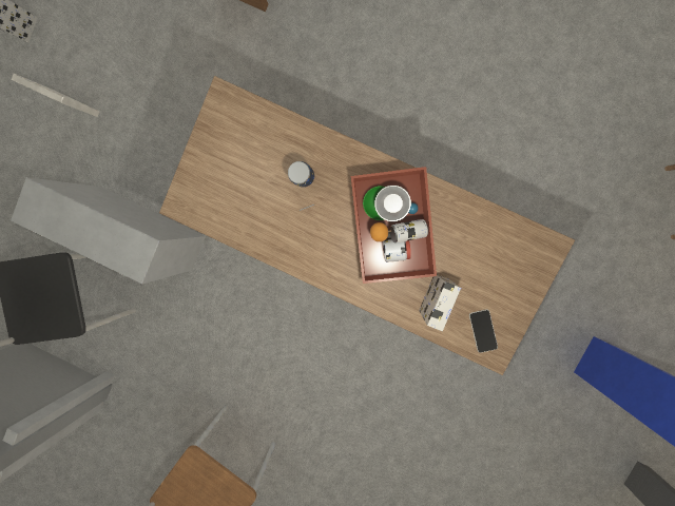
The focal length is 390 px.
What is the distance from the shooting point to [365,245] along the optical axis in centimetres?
147.4

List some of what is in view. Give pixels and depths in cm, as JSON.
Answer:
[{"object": "can", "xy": [408, 231], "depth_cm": 133.1}, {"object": "jar", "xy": [301, 174], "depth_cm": 136.6}, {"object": "bowl", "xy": [392, 202], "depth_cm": 141.8}]

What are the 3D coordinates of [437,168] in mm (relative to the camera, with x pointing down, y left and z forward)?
(-487, -571, 2208)

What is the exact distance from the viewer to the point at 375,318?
2309 mm

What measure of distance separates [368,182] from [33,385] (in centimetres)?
222.7

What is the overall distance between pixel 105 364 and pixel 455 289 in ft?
7.58

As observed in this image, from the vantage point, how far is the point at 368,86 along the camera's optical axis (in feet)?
7.22

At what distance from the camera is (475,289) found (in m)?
1.46

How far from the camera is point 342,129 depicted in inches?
87.89

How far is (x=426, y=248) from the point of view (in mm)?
1457

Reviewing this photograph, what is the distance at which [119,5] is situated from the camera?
7.463 ft

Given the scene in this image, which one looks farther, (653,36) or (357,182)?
(653,36)

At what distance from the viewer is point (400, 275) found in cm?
139.8

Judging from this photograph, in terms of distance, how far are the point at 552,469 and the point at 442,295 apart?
1.82m

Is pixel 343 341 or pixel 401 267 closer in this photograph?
pixel 401 267

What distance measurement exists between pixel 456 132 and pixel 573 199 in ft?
2.48

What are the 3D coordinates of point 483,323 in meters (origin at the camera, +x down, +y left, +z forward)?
(0.265, -0.553, 1.458)

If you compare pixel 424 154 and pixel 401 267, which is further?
pixel 424 154
